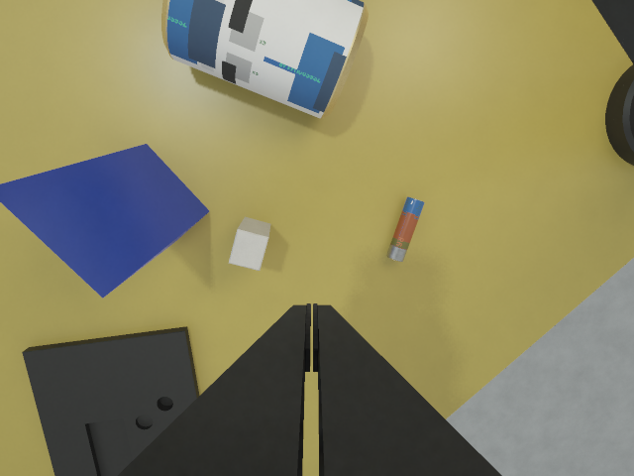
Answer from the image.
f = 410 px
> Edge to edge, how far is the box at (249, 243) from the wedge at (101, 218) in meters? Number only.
0.027
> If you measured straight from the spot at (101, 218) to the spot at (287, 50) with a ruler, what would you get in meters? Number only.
0.138
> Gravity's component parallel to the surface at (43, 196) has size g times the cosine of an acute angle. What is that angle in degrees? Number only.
16
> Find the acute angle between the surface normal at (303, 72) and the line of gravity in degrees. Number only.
34
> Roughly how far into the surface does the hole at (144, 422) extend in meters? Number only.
0.004
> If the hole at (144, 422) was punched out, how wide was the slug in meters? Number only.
0.014
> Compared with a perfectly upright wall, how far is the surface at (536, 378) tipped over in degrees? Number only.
90
